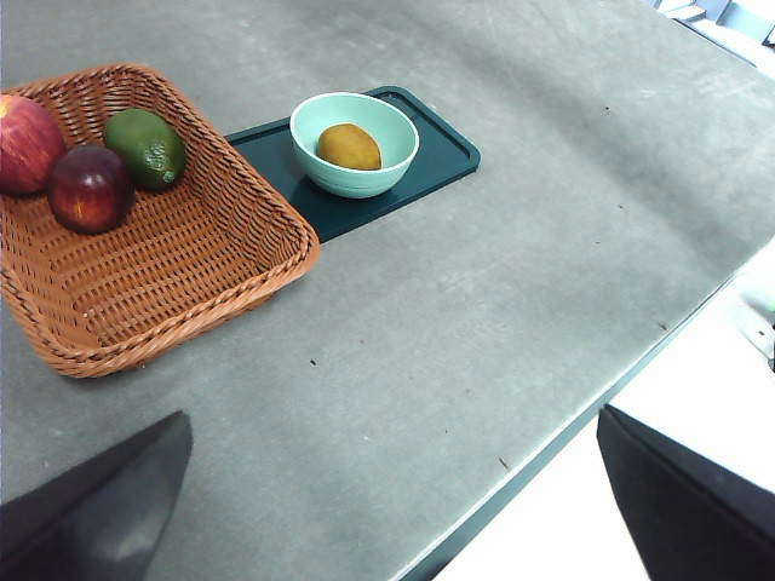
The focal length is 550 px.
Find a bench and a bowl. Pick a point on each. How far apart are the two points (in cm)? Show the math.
Bench: pixel (484, 303), depth: about 48.8 cm
Bowl: pixel (354, 182), depth: about 50.3 cm
Gap across the image: about 16.1 cm
Depth gap = 50.3 - 48.8 = 1.5 cm
Distance = sqrt(gap across the image^2 + depth gap^2) = sqrt(16.1^2 + 1.5^2) = 16.2 cm
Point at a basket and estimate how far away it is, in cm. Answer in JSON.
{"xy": [145, 259], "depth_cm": 44.1}
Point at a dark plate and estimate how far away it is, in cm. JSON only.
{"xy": [436, 151], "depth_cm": 61.1}
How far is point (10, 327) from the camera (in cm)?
39.4
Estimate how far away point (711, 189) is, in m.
0.67
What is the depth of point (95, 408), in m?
0.37
